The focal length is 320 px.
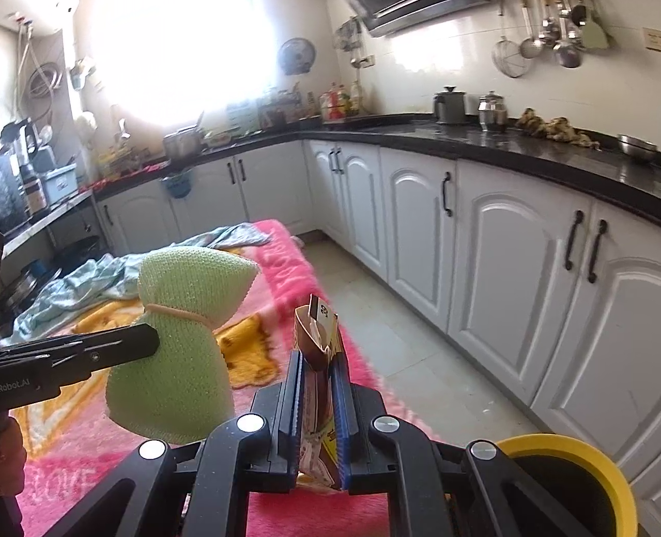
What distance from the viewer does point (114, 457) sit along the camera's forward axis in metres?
0.259

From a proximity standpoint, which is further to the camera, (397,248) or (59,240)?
(59,240)

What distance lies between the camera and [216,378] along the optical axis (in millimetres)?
170

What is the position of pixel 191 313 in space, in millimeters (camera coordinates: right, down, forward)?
(-82, 26, 174)

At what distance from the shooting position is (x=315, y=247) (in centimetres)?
203.2

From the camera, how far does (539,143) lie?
668 mm

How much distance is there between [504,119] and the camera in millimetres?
884

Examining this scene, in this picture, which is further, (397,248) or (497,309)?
(397,248)

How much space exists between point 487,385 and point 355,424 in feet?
3.438

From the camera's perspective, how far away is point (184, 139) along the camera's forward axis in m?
1.546

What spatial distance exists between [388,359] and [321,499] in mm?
931

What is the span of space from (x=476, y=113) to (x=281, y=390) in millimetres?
1503

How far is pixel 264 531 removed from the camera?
0.197 meters

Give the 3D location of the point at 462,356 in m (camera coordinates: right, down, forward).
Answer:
(0.486, 0.314, 1.056)

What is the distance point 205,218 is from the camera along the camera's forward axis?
1717 millimetres

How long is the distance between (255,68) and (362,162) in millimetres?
1402

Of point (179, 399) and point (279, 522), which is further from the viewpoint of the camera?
point (279, 522)
